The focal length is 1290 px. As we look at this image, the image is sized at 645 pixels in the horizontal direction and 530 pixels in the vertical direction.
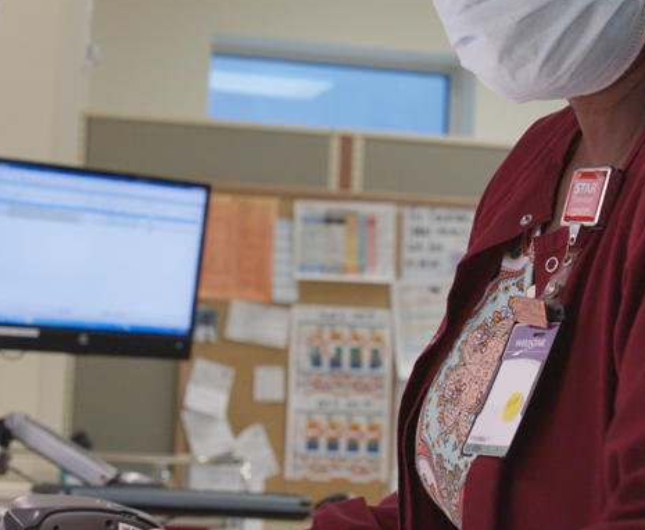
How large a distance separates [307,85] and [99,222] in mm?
3477

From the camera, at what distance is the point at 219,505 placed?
217 centimetres

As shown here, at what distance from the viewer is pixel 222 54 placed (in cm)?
582

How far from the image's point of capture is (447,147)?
4.05 metres

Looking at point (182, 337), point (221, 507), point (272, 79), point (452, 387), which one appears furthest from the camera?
point (272, 79)

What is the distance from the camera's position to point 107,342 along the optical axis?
2.59 m

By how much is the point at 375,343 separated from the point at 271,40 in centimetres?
228

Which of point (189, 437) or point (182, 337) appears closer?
point (182, 337)

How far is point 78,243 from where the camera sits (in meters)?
2.56

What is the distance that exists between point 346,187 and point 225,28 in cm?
185

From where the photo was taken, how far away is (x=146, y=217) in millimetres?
2659

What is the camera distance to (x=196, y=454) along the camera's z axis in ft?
11.9

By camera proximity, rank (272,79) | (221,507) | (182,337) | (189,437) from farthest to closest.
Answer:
(272,79), (189,437), (182,337), (221,507)

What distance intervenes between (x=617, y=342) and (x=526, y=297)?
0.58ft

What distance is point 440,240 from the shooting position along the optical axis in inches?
152

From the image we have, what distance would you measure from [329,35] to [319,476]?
258 cm

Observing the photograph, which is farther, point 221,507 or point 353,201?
point 353,201

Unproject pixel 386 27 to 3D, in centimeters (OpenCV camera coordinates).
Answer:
(28, -106, 577)

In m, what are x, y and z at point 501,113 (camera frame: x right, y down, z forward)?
(0.80, -0.68, 5.82)

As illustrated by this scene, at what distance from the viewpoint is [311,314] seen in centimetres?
375

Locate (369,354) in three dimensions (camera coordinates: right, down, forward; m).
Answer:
(0.14, 0.26, 3.76)

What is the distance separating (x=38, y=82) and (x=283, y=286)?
0.91 m

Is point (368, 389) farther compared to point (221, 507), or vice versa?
point (368, 389)
